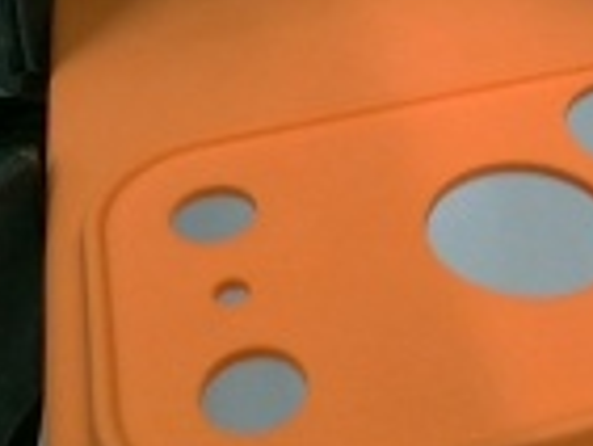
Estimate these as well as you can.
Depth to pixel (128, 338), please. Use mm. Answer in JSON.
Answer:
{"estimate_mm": 66}
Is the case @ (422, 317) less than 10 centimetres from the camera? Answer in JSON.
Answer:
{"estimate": true}
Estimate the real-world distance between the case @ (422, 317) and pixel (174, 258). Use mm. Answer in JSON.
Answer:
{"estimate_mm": 20}
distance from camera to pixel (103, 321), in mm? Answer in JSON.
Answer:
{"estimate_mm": 67}
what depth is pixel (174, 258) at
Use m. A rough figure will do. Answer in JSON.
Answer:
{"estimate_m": 0.07}
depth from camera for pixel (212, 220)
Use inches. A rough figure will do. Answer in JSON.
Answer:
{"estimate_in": 3}
